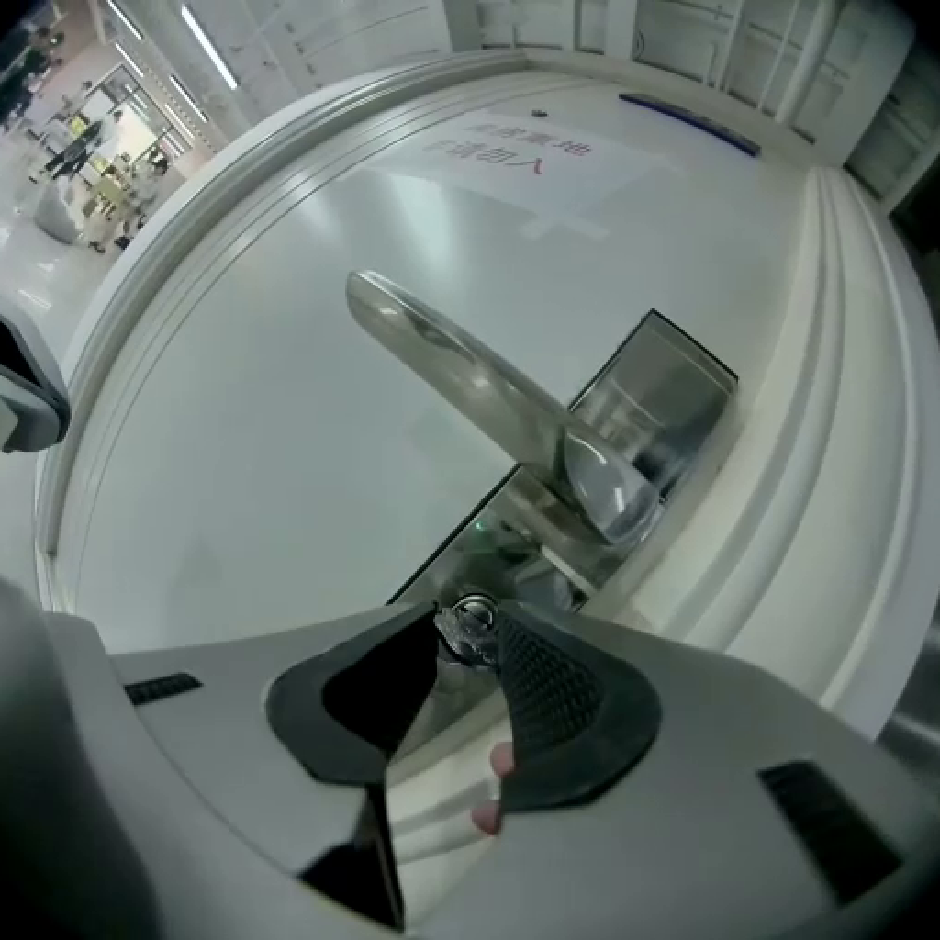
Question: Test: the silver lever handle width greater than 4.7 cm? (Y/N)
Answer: N.

